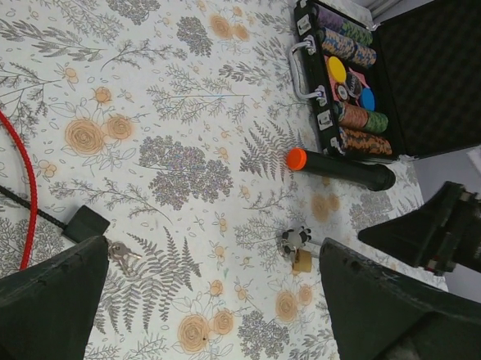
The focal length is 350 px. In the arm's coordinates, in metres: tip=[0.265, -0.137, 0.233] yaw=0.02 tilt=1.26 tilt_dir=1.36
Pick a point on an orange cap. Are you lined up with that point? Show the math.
Orange cap: at (297, 159)
Going straight down, the gripper lands at: (73, 282)
Gap right in the image ~ 0.287 m
Gap up in the image ~ 0.190 m
Image right, in the arm's axes = (cos(yaw), sin(yaw)) = (cos(0.02), sin(0.02)) = (1.000, 0.020)
Image up, in the arm's axes = (-sin(yaw), cos(yaw)) = (-0.020, 1.000)
Move = gap right * image right + gap up * image up = 0.287 * (1.000, 0.020) + 0.190 * (-0.020, 1.000) = (0.283, 0.196) m
Goal = tip + move = (0.265, -0.137) + (0.283, 0.196) = (0.548, 0.059) m
Distance to move = sqrt(0.283**2 + 0.196**2) = 0.344 m
Lined up (within 0.02 m)? 0.344 >= 0.02, so no
